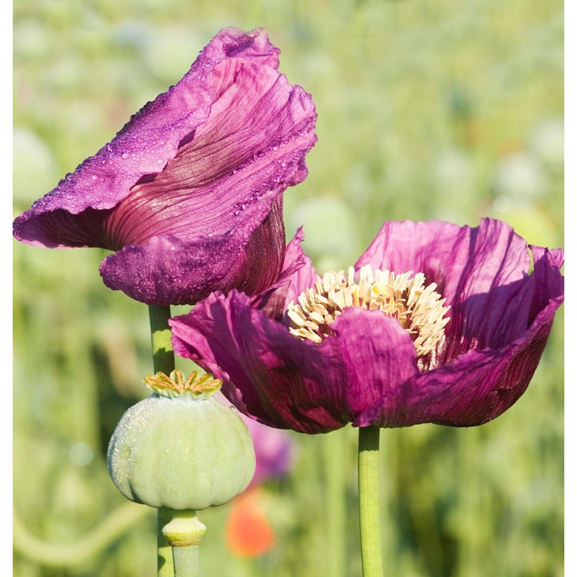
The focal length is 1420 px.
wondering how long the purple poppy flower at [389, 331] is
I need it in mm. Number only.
97
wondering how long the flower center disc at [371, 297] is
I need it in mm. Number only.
44
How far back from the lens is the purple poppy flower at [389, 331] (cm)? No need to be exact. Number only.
33
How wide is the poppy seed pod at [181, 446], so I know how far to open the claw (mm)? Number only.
32
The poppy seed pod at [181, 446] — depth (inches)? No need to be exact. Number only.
12
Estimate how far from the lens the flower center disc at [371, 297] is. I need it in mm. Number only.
389
